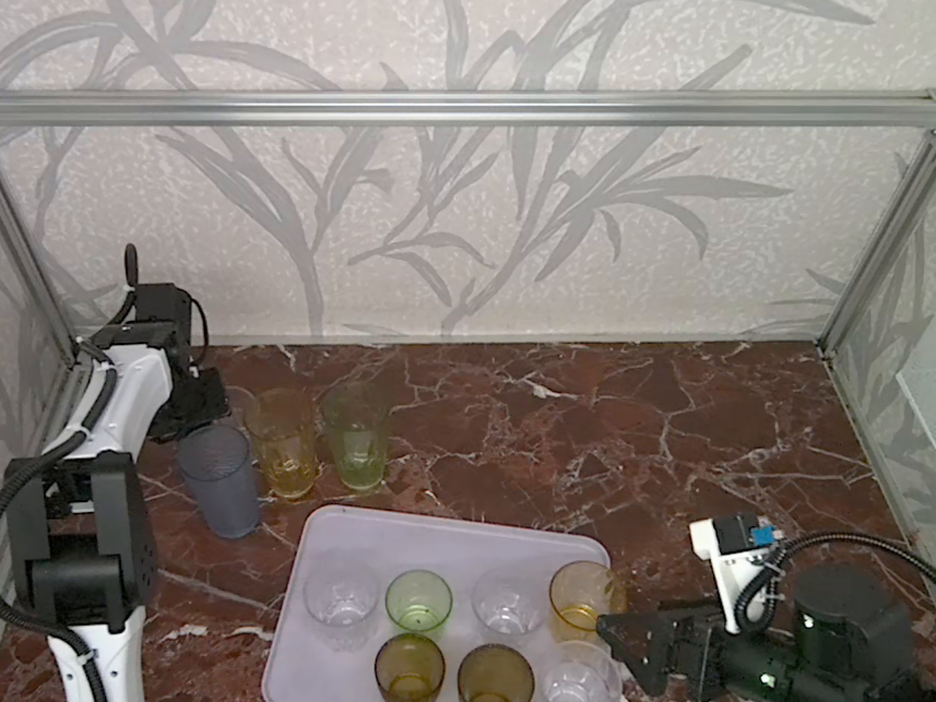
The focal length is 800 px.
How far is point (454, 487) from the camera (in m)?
1.07
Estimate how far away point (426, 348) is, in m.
1.25
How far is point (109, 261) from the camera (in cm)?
116.0
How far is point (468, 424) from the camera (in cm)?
114.3
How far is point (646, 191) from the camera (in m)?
1.09
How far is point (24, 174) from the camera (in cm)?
104.8
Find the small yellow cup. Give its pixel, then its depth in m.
(575, 603), 0.929 m
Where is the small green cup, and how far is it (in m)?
(416, 599), 0.930 m
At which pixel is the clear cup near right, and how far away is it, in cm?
(508, 607), 95.5 cm
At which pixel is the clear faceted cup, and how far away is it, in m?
(342, 601), 0.952 m
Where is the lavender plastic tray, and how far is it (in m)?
(414, 619), 0.938 m
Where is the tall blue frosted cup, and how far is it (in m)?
(223, 474), 0.915 m
